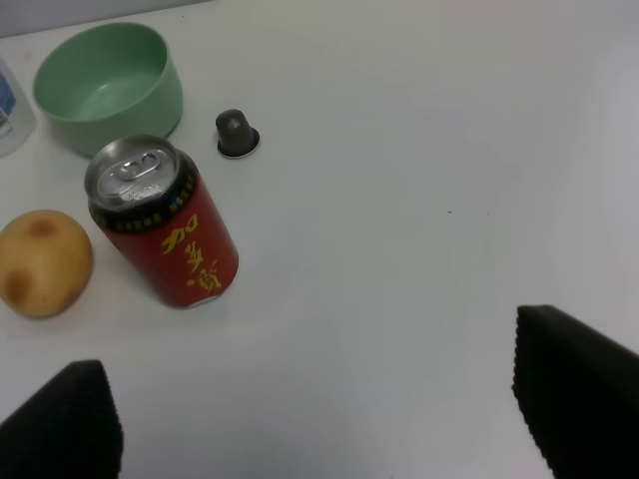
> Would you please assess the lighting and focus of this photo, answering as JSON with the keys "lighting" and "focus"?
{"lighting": "soft and fairly even", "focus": "mostly clear"}
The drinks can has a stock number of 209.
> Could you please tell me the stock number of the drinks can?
The stock number of the drinks can is 209.
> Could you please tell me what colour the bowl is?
The bowl is green.
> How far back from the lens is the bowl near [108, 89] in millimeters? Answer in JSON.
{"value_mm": 561}
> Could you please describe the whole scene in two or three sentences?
Several objects sit on the left side of a plain, pale tabletop: a drinks can, a bowl, a small capsule-like item, a rounded tan object and a partly visible clear item at the edge. The rest of the surface is mostly empty. Two dark gripper fingers reach in from the lower corners.
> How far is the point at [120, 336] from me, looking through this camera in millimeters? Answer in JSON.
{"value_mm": 410}
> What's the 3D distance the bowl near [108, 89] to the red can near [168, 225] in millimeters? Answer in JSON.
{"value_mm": 275}
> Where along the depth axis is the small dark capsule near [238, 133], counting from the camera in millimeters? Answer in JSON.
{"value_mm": 489}
